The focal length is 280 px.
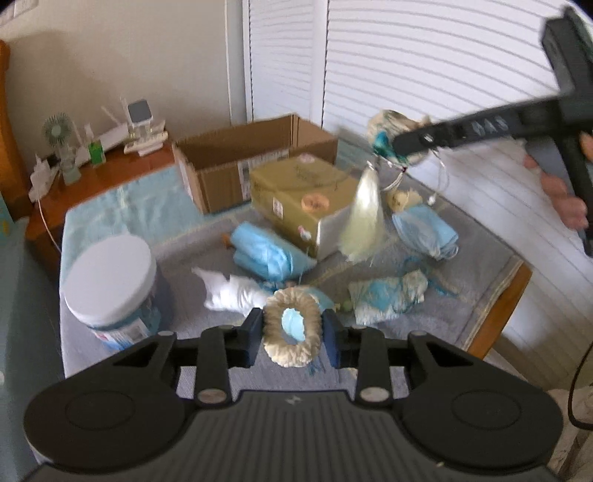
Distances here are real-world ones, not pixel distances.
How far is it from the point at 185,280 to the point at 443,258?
1.004ft

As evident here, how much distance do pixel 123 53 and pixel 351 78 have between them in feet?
2.47

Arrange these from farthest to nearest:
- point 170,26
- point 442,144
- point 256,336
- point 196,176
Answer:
point 170,26 > point 196,176 > point 442,144 > point 256,336

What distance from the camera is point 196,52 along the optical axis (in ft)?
2.48

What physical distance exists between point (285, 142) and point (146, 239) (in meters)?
0.31

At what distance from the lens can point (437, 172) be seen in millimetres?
416

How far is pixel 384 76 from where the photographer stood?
41.1cm

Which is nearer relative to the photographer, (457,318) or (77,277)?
(77,277)

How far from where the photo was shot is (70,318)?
24.0 cm

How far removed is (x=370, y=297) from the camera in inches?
9.96

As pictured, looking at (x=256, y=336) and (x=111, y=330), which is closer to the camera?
(x=256, y=336)

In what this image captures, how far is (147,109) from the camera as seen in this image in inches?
24.75

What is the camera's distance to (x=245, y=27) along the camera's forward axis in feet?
2.40

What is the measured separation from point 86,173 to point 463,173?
89.7cm

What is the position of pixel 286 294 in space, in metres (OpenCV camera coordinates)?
(-0.004, 0.023, 0.142)

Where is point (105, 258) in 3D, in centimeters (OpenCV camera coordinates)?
(-17.4, 0.9, 21.5)

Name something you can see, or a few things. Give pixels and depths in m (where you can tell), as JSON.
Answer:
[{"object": "pale tassel", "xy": [365, 223]}, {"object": "wrapped pack", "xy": [300, 197], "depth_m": 0.291}, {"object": "bed", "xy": [493, 267], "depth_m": 0.292}, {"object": "printed blue-white bag", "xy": [387, 297], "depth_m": 0.247}, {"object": "box", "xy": [237, 167], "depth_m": 0.335}, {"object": "ring", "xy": [292, 326]}]

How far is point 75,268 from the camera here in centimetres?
20.5
